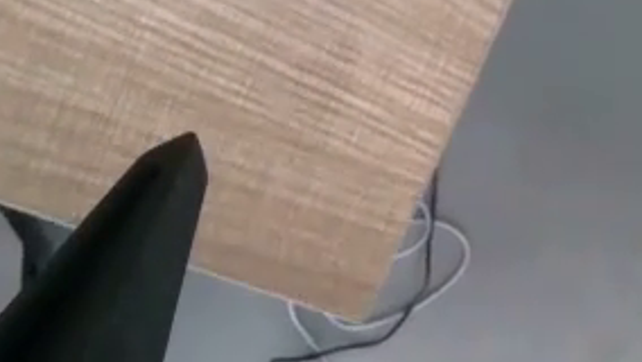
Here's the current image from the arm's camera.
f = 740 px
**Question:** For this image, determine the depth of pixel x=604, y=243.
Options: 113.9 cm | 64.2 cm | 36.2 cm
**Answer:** 113.9 cm

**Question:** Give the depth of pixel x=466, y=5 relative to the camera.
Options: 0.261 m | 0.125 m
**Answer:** 0.261 m

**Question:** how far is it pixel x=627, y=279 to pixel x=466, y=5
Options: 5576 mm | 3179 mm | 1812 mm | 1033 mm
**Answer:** 1033 mm

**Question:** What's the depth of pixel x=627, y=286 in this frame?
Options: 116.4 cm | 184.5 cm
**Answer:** 116.4 cm

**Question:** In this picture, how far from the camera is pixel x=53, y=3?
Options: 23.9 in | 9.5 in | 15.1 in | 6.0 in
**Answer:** 9.5 in

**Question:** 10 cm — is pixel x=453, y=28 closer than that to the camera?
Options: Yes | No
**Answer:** No

